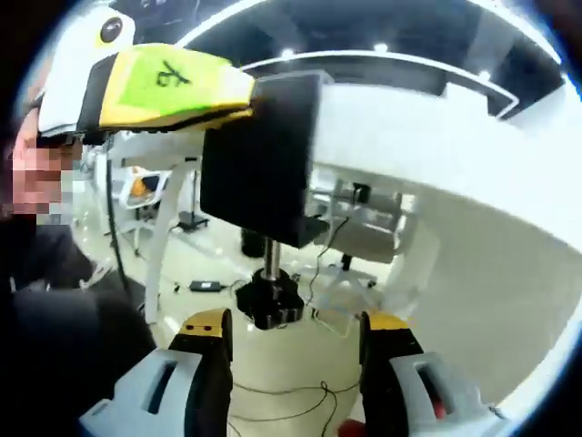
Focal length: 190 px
- Measure the straight-line distance from the surface at (164, 279) to the surface at (329, 101). [cm] Use a full sentence.
- Taking depth into account, the surface at (164, 279) and the surface at (329, 101) are 131.1 cm apart.
- checking depth order, the surface at (287, 285) or the surface at (325, 351) nearer the camera? Use a full sentence.
- Comparing the surface at (287, 285) with the surface at (325, 351), the nearer to the camera is the surface at (287, 285).
- Is the surface at (311, 299) or is the surface at (344, 356) the farther one from the camera? Use a full sentence.
- In this photo, of the surface at (311, 299) and the surface at (344, 356), the more distant one is the surface at (311, 299).
- What's the camera depth reading for the surface at (164, 279) in cm? Use a full sentence.
- In this image, the depth of the surface at (164, 279) is roughly 94.8 cm.
- Kindly provide the distance between the surface at (344, 356) and the surface at (214, 188). [cm] Use a full sentence.
- In the real scene, the surface at (344, 356) and the surface at (214, 188) are separated by 89.3 cm, point to point.
- For this image, determine the depth of the surface at (214, 188). [cm] Use a full sentence.
- The surface at (214, 188) has a depth from the camera of 6.9 cm.
- distance the surface at (325, 351) and the surface at (311, 299)
[cm] Use a full sentence.
- The distance from the surface at (325, 351) to the surface at (311, 299) is 38.9 cm.
- Can you tell how far the surface at (329, 101) is from the camera in cm? Use a full sentence.
- The distance from the camera to the surface at (329, 101) is 4.7 cm.
